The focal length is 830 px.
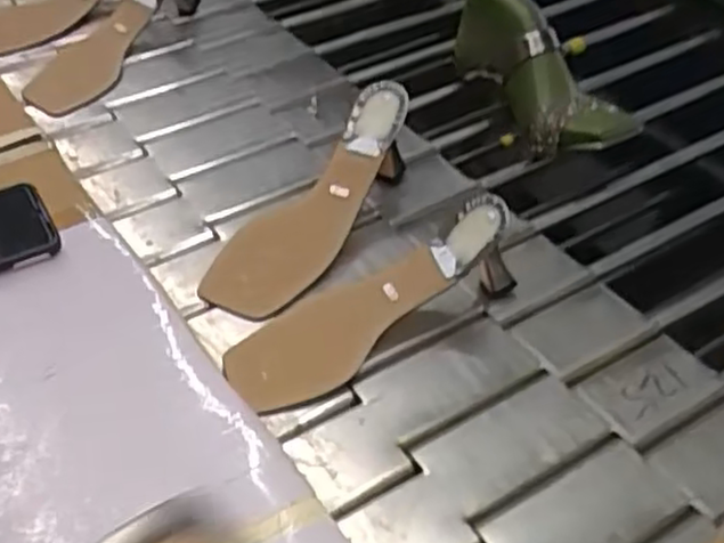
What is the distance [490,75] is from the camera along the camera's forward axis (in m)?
0.811

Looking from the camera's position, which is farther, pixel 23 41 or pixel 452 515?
pixel 23 41

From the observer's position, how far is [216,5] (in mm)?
907

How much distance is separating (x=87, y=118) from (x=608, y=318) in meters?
0.485

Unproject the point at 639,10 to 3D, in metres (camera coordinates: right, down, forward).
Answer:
(0.301, -0.284, 0.973)

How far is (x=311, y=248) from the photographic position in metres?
0.628

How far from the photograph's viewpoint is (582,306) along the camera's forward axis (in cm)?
64.0

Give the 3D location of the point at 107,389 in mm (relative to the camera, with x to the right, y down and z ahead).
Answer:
(-162, 75, 512)

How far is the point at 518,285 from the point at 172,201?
28.7 cm

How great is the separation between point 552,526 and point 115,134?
1.638ft

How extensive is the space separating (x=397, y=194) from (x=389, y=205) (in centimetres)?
1.2

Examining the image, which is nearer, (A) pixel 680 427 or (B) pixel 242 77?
(A) pixel 680 427

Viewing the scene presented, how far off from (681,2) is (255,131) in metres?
0.522

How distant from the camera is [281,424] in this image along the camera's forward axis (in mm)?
535

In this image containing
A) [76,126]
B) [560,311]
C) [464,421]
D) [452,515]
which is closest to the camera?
[452,515]

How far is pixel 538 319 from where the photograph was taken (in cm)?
62.6

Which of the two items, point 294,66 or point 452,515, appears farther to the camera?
point 294,66

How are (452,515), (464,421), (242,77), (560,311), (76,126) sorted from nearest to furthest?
(452,515) → (464,421) → (560,311) → (76,126) → (242,77)

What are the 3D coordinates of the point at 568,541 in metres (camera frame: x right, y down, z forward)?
(0.122, 0.161, 0.498)

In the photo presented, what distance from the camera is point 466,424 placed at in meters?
0.552

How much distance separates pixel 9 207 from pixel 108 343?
0.138 metres

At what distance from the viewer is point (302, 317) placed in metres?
0.594

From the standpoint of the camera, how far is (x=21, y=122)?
66.8 cm
